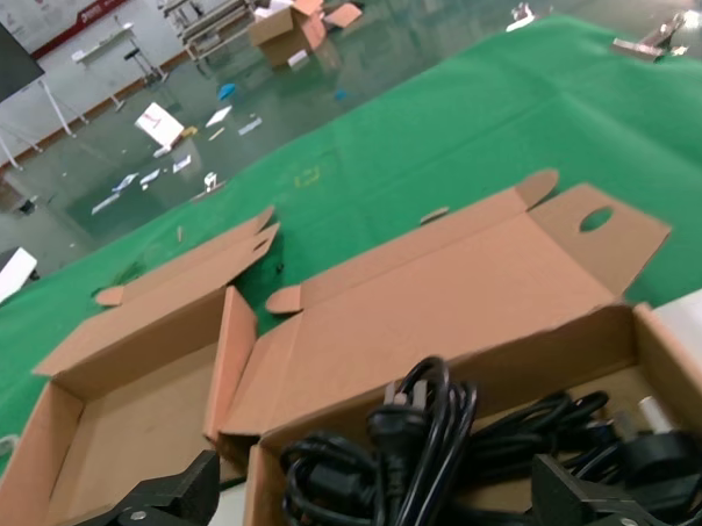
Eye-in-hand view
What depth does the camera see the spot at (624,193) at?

37.8cm.

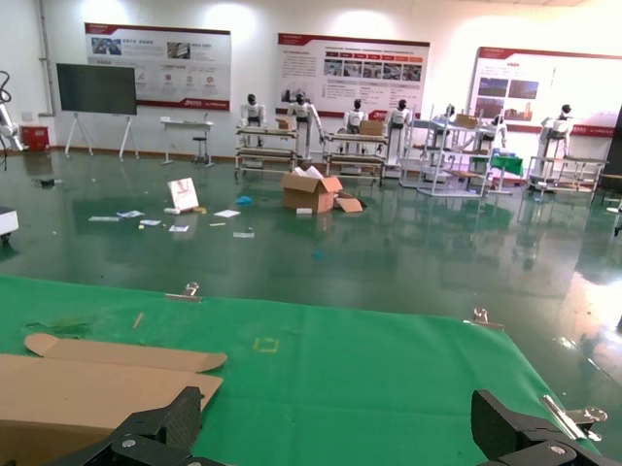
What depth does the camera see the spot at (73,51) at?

686.1cm.

